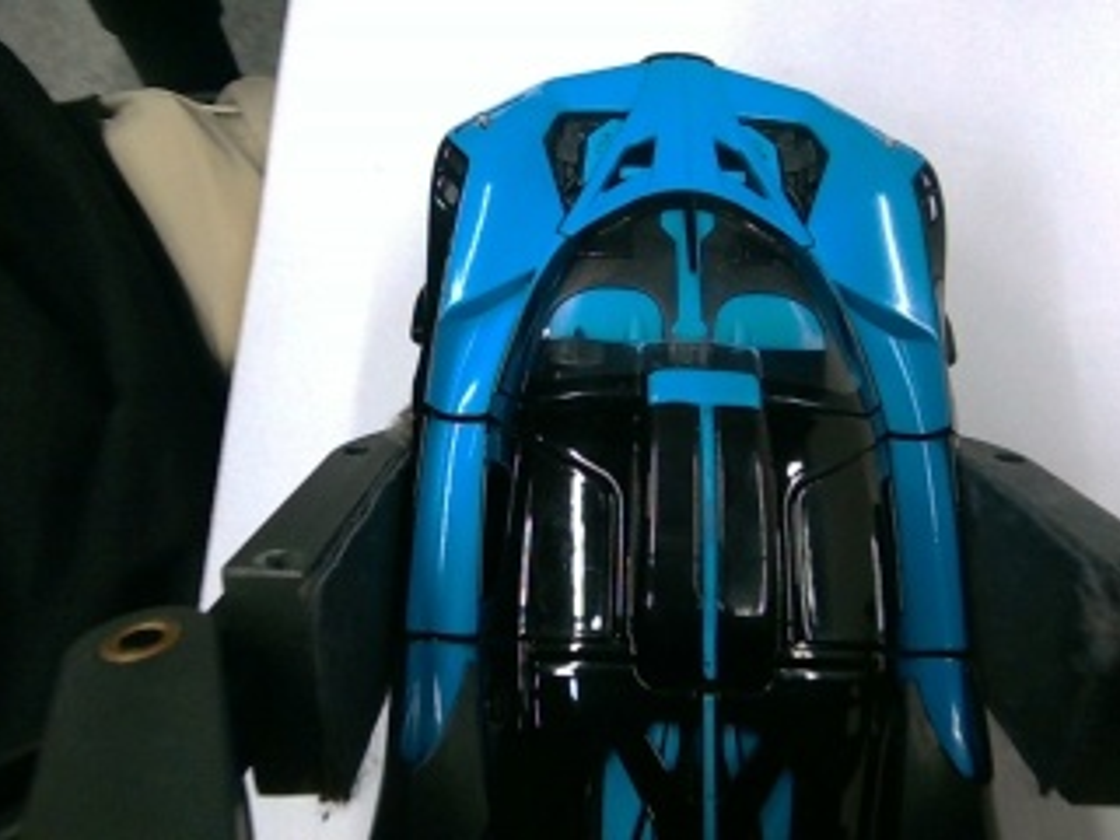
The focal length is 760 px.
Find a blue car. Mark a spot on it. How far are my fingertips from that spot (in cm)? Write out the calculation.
Where the fingertips would meet: pixel (653, 478), depth ≈ 11.2 cm
Blue car: pixel (684, 673), depth ≈ 6.5 cm
Forward = object depth - fingertip depth = 6.5 - 11.2 = -4.7 cm
Right of the fingertips ≈ -0.1 cm
Down from the fingertips ≈ 1.3 cm
Total distance = √(forward² + right² + down²) = √((-4.7)² + (-0.1)² + 1.3²) = 4.9 cm
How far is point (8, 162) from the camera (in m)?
0.221
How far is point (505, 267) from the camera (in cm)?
8.3
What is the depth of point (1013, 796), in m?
0.087
